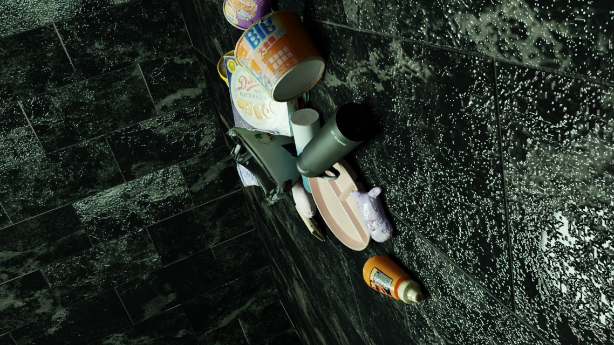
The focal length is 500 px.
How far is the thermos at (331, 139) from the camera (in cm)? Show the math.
Edge pixels: (297, 169), (369, 111)
Physical size across the view ~ 16.9 cm
Size in pixels = sqrt((369 - 297)**2 + (169 - 111)**2) = 92 px
Depth = focal length * physical size / size in pixels = 500 * 16.9 / 92 = 91.8 cm
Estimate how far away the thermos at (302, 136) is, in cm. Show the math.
Edge pixels: (297, 110), (311, 191)
Physical size across the view ~ 19.0 cm
Size in pixels = sqrt((311 - 297)**2 + (191 - 110)**2) = 82 px
Depth = focal length * physical size / size in pixels = 500 * 19.0 / 82 = 115.9 cm
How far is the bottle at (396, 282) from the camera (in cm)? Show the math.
Edge pixels: (368, 259), (418, 302)
Physical size across the view ~ 12.4 cm
Size in pixels = sqrt((418 - 368)**2 + (302 - 259)**2) = 66 px
Depth = focal length * physical size / size in pixels = 500 * 12.4 / 66 = 93.9 cm
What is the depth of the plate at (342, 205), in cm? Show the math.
Edge pixels: (320, 178), (360, 250)
Physical size across the view ~ 17.6 cm
Size in pixels = sqrt((360 - 320)**2 + (250 - 178)**2) = 82 px
Depth = focal length * physical size / size in pixels = 500 * 17.6 / 82 = 107.3 cm
